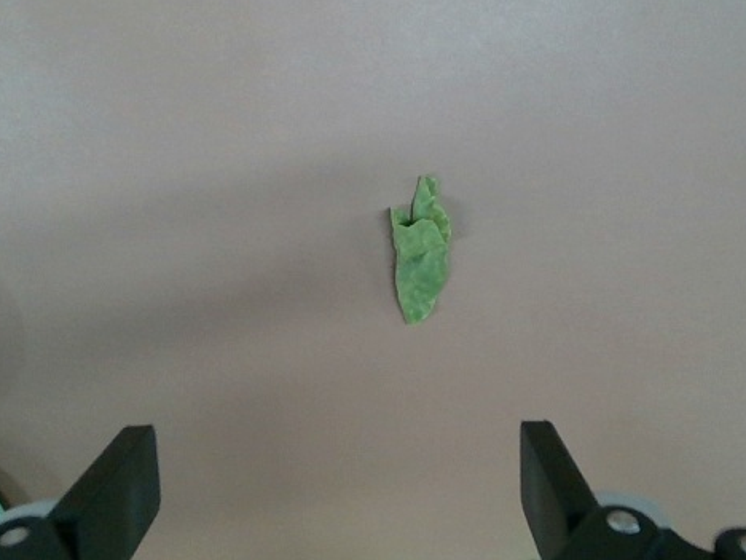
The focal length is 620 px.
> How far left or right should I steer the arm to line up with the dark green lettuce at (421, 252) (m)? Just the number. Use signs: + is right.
+0.053
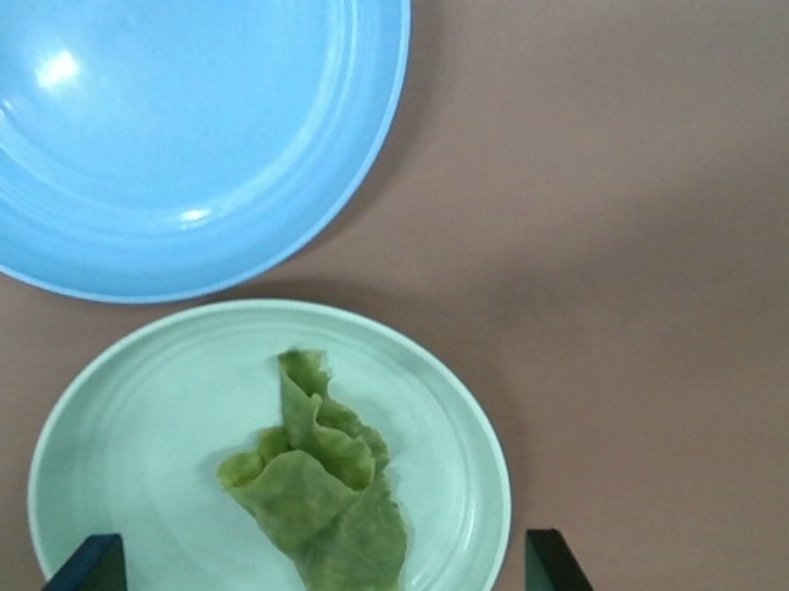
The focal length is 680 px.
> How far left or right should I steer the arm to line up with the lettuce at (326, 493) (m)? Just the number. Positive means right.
-0.006
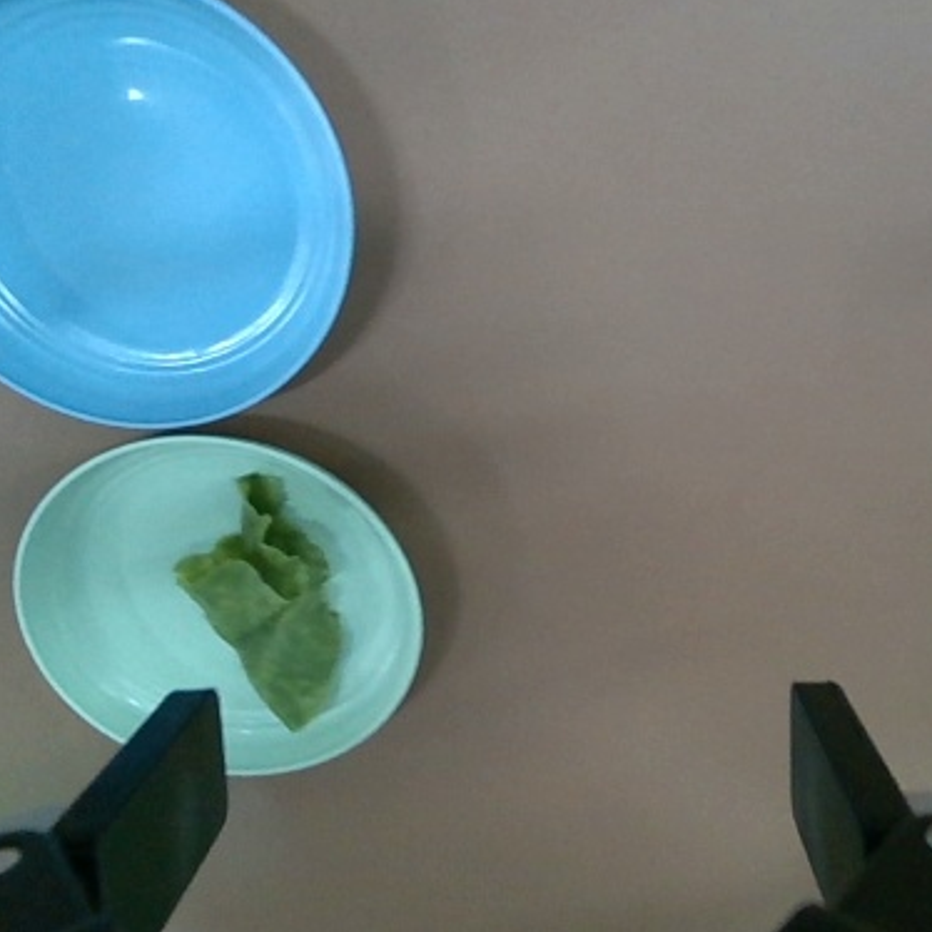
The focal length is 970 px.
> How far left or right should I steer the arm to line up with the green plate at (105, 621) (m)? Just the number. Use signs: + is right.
-0.224
